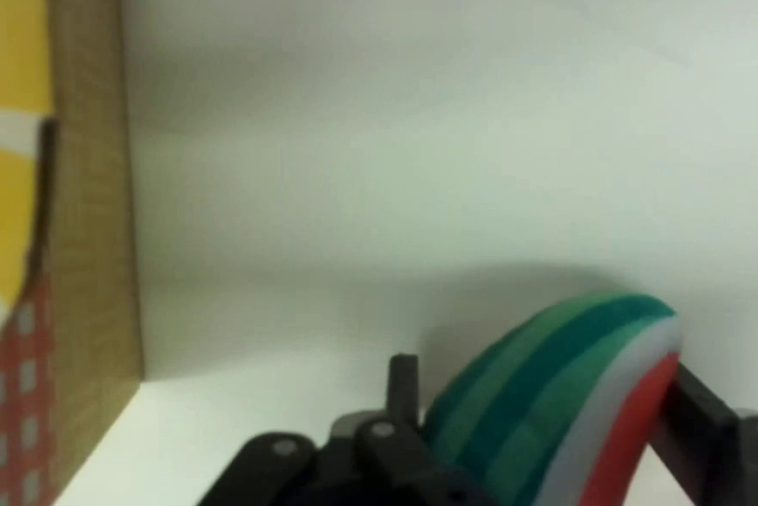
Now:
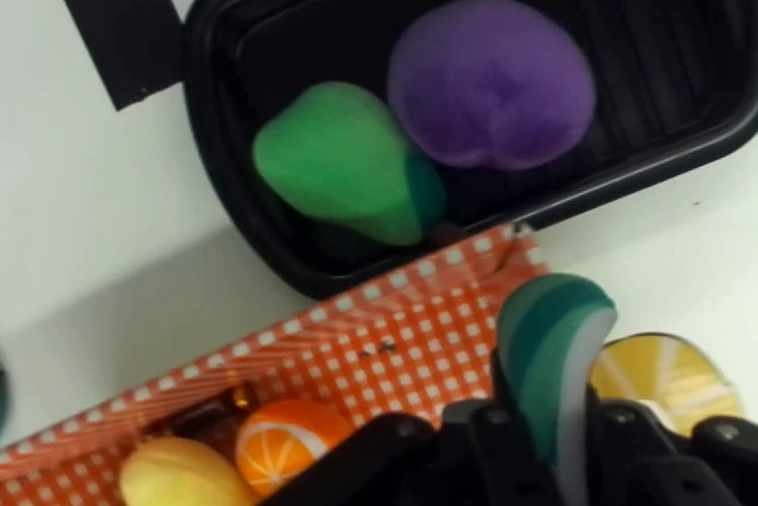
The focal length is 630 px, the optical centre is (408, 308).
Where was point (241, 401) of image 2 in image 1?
out of view
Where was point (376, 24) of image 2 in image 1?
out of view
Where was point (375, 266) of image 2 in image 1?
out of view
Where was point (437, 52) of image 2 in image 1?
out of view
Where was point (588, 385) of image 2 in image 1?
on the gripper
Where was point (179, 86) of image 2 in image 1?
out of view
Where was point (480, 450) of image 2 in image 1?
on the gripper
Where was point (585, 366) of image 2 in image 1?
moved
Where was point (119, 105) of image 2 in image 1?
out of view
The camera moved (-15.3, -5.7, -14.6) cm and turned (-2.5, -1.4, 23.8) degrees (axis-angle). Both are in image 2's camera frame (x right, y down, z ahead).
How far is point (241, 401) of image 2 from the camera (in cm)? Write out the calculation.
Same point in image 1: out of view, so can't triangulate
Depth by eye ≈ 32.6 cm
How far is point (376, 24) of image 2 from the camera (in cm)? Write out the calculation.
Same point in image 1: out of view, so can't triangulate
Depth by eye ≈ 30.0 cm
